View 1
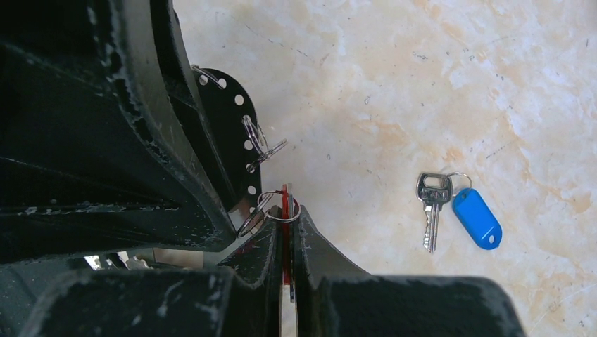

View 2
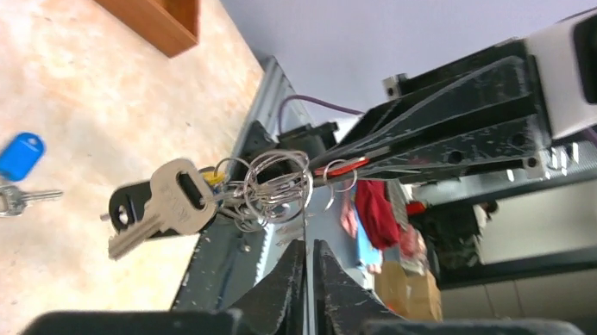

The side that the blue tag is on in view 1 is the right.
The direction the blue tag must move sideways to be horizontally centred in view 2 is right.
